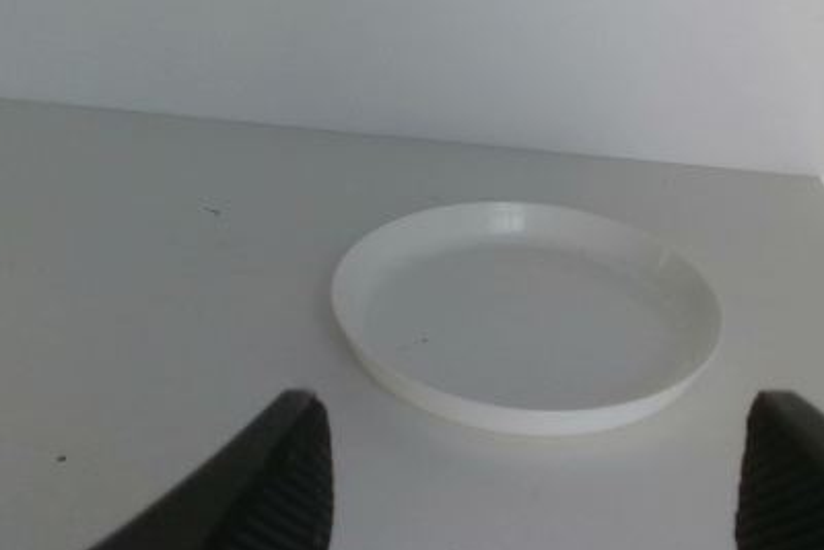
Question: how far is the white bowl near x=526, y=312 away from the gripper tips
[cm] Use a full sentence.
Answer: Right now, the white bowl near x=526, y=312 is 34.4 cm from the gripper tips.

